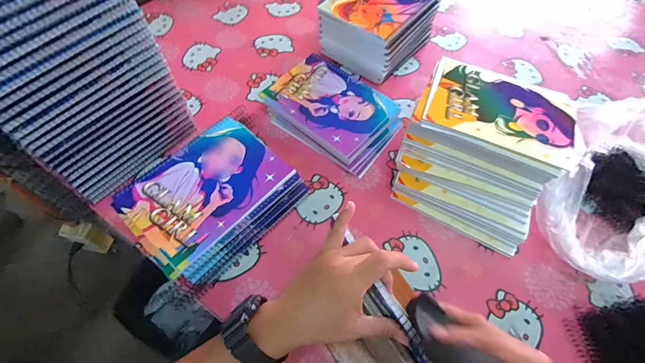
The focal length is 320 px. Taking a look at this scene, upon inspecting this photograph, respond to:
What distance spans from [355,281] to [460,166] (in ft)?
0.921

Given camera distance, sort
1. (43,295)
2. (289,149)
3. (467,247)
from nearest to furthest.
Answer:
(467,247), (289,149), (43,295)

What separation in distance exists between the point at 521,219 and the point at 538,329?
146 mm

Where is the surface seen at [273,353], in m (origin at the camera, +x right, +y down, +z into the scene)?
(-0.044, 0.155, 0.286)

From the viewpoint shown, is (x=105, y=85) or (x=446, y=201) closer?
(x=105, y=85)

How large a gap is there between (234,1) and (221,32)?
0.118 metres

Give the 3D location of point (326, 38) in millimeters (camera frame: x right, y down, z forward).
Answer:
(8, -278, 621)

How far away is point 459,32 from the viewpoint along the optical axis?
740 millimetres

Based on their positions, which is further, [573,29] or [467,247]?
[573,29]

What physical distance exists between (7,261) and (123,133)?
1.278 m

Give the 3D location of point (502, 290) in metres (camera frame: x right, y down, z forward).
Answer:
(0.253, 0.153, 0.447)

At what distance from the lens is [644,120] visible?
1.724 feet

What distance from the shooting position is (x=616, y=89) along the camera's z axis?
0.664 m

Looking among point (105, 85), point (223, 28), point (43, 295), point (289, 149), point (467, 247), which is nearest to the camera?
point (105, 85)

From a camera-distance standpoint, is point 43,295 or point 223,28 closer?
point 223,28

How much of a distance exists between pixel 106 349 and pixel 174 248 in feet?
3.726

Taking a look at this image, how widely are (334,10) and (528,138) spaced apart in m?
0.378

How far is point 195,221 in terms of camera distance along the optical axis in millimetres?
413

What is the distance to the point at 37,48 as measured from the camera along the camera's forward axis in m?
0.327

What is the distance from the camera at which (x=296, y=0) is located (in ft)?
2.575

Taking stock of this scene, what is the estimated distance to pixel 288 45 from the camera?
694 millimetres

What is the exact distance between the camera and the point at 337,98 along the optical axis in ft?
1.827

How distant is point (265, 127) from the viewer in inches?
22.68
